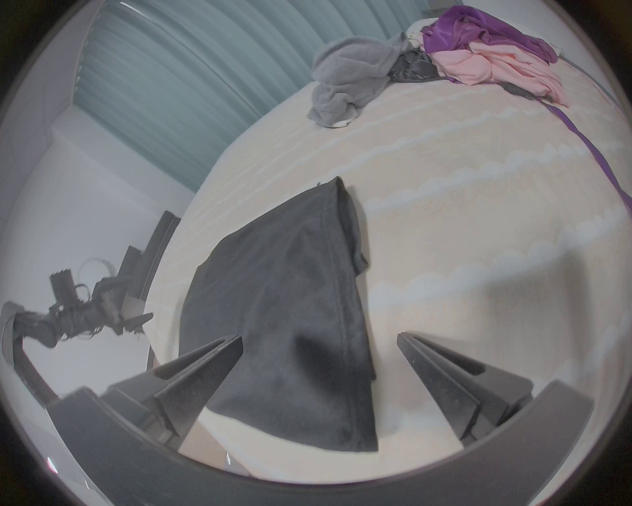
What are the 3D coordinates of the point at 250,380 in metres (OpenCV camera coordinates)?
(-0.056, 0.109, 0.120)

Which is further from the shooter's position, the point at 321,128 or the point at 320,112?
the point at 321,128

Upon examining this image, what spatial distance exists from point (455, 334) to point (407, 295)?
1.47 inches

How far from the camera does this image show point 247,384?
0.120m

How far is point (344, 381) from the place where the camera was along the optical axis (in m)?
0.087

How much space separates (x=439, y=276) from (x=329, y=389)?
0.324 feet

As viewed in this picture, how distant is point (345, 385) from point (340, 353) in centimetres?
2.0

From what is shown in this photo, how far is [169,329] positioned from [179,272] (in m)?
0.179

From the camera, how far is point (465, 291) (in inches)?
3.11

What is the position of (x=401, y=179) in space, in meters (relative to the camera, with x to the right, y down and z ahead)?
(0.077, -0.066, 0.136)

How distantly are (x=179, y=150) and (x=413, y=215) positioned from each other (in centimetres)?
247.9

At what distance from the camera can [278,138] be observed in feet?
1.336

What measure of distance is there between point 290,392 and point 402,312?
9.4 centimetres

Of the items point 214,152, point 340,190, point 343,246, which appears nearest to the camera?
point 343,246

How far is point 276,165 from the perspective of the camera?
1.007ft

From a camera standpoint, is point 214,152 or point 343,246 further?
point 214,152

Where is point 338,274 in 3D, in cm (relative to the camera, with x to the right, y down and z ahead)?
(1.6, 1.5, 11.7)

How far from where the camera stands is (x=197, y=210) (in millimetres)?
644

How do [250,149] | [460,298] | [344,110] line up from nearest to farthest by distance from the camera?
1. [460,298]
2. [344,110]
3. [250,149]

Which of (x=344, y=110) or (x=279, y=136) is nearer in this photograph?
(x=344, y=110)

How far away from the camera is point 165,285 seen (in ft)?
1.614

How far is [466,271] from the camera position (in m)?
0.083

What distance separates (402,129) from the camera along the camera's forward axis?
0.163m
